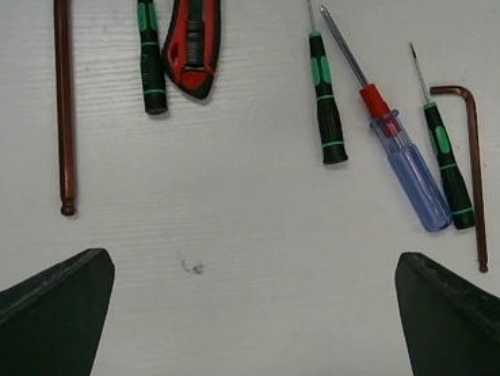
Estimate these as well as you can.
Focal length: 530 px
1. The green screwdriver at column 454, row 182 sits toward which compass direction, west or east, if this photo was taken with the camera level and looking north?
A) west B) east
B
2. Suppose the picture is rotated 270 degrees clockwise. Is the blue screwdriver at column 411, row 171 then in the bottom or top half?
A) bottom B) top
B
